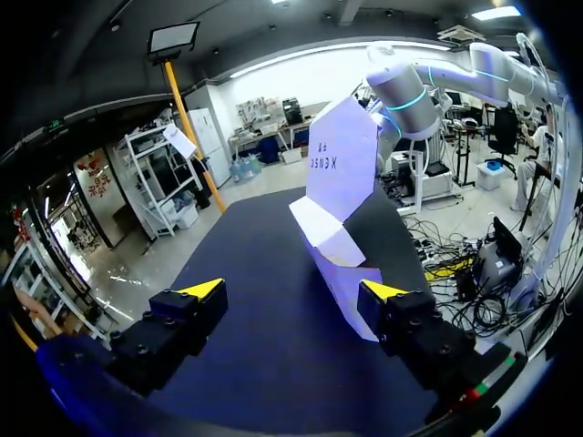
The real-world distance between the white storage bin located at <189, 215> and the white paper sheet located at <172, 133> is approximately two hundred twenty-one centimetres.
